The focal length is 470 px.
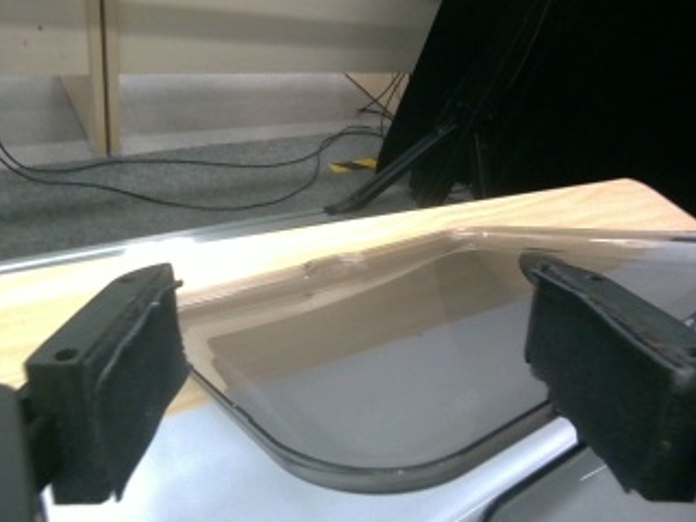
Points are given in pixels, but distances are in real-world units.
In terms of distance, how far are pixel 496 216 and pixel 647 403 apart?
0.318m

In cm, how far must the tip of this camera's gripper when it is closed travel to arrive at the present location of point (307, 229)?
19.1

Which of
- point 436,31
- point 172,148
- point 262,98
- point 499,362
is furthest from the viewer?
point 262,98

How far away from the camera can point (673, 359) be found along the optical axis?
0.072 metres

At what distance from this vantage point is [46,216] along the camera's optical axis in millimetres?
1056

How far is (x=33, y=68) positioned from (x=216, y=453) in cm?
117.9

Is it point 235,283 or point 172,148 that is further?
point 172,148

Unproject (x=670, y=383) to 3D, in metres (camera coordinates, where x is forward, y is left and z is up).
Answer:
(0.071, -0.045, -0.017)

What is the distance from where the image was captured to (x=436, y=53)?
1.200 metres

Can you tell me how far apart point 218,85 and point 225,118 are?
215 millimetres

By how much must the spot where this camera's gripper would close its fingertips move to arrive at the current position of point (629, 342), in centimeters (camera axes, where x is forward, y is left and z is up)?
(-3.6, -4.5, -0.5)

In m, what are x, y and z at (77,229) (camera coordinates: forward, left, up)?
(1.060, 0.640, 0.075)

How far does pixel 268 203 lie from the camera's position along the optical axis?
1.353 meters

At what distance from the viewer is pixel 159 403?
8.3 cm

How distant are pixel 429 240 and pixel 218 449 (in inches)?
8.36

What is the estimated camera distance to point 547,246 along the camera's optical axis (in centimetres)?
36.1

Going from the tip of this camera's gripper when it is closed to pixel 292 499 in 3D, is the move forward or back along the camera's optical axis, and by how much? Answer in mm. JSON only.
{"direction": "forward", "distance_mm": 45}

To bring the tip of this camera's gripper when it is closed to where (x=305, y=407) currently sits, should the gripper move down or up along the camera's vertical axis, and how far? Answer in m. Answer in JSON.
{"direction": "down", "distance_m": 0.052}

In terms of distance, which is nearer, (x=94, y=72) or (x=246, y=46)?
(x=94, y=72)

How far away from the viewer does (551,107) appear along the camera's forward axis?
1.337 meters

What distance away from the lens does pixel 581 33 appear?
1225 millimetres

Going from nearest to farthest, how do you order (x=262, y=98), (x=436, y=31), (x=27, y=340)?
(x=27, y=340)
(x=436, y=31)
(x=262, y=98)

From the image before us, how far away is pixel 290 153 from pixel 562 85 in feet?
2.662

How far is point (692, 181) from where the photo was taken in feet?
3.694

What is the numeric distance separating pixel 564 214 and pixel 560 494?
0.907ft

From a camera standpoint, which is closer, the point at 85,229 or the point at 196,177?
the point at 85,229

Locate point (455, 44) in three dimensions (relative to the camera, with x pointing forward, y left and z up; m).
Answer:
(1.191, -0.263, 0.536)
